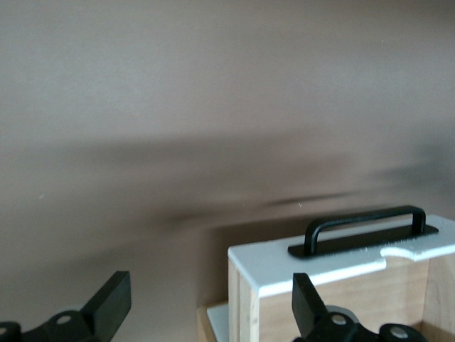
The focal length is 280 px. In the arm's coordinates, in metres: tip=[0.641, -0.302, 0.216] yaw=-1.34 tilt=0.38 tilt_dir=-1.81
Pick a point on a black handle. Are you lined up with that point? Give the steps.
Black handle: at (307, 249)
Where the gripper would land: (166, 181)
Gap right in the picture ≈ 0.122 m
Gap up in the picture ≈ -0.047 m
Picture right, in the arm's axes = (cos(yaw), sin(yaw)) = (cos(-1.34), sin(-1.34)) = (0.229, -0.973)
Picture up, in the arm's axes = (-sin(yaw), cos(yaw)) = (0.973, 0.229)
Move = gap right × picture right + gap up × picture up = 0.122 × (0.229, -0.973) + (-0.047) × (0.973, 0.229) = (-0.018, -0.129) m
Target = tip + move = (0.641, -0.302) + (-0.018, -0.129) = (0.623, -0.431) m
Distance to move = √((-0.018)² + (-0.129)²) = 0.130 m
Lined up (within 0.02 m)? 0.130 ≥ 0.02, so no
